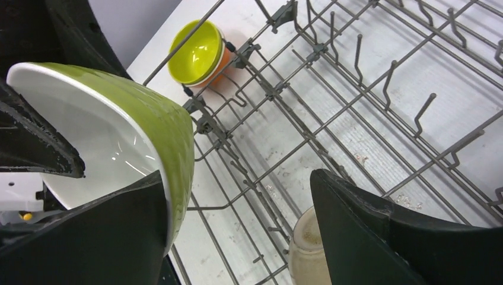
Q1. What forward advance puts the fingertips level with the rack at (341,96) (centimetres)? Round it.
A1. 18cm.

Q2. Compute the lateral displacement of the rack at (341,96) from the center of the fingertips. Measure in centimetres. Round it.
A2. 13cm to the right.

